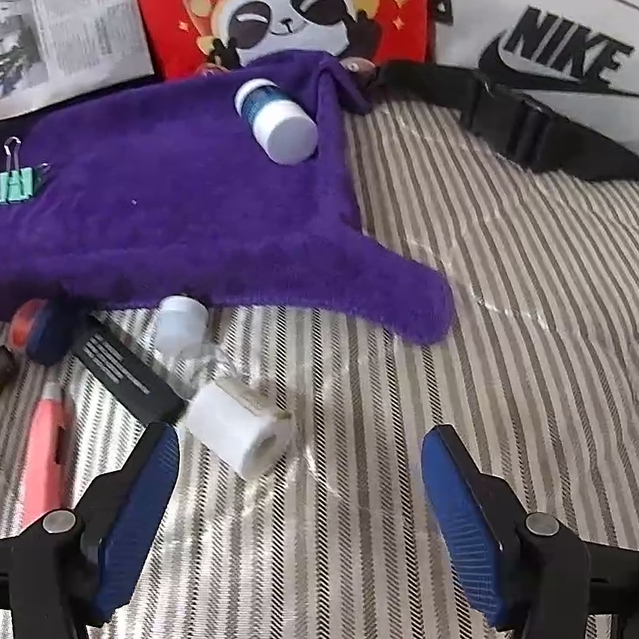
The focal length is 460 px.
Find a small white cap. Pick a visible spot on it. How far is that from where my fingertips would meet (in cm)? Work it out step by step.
Where the fingertips would meet: pixel (305, 438), depth ≈ 12.9 cm
Small white cap: pixel (181, 326), depth ≈ 19.6 cm
Forward = object depth - fingertip depth = 19.6 - 12.9 = 6.7 cm
Right of the fingertips ≈ -5.4 cm
Down from the fingertips ≈ -3.0 cm
Distance = √(forward² + right² + down²) = √(6.7² + (-5.4)² + (-3.0)²) = 9.1 cm
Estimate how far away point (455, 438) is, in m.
0.100
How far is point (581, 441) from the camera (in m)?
0.156
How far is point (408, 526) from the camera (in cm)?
15.0
